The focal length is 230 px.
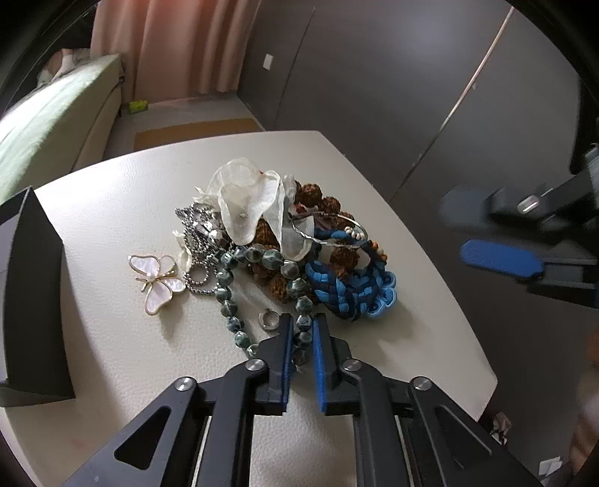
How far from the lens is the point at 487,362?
0.149 metres

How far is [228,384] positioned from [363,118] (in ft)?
2.360

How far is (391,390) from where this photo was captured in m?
0.067

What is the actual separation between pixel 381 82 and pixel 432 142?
234 millimetres

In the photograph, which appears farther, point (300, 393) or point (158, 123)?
point (158, 123)

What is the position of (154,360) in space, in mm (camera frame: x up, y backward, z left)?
(-52, -94, 77)

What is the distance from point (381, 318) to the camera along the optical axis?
0.485 ft

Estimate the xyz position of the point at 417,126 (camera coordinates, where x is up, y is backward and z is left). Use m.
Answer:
(0.330, -0.447, -0.288)

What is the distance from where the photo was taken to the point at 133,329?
0.098m

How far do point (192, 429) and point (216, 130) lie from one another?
1.216 metres

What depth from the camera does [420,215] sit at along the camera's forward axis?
0.527 meters

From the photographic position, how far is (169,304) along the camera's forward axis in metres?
0.114

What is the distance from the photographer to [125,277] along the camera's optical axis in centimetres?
11.1

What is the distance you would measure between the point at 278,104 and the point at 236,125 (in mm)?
266

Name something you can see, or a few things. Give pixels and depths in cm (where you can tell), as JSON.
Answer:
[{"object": "green bead necklace", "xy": [273, 260]}, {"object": "desk", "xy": [112, 210], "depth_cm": 13.0}, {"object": "butterfly brooch", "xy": [157, 283], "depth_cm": 11.6}, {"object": "brown seed beads", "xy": [311, 193], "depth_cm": 16.7}, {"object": "blue braid", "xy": [348, 289]}, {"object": "ring", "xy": [268, 319]}]

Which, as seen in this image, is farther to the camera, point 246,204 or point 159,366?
point 246,204

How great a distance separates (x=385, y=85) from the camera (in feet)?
1.537

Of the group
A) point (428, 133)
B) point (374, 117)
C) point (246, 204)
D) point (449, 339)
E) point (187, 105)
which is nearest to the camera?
point (246, 204)
